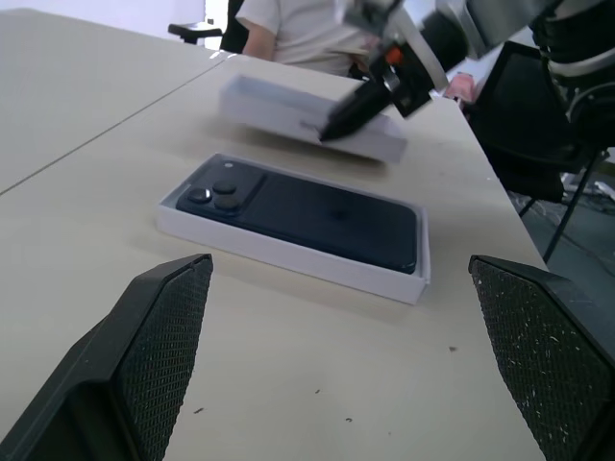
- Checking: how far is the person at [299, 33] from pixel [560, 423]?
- 107.2 cm
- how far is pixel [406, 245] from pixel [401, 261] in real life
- 1.8 cm
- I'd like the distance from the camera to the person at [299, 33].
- 98.1 cm
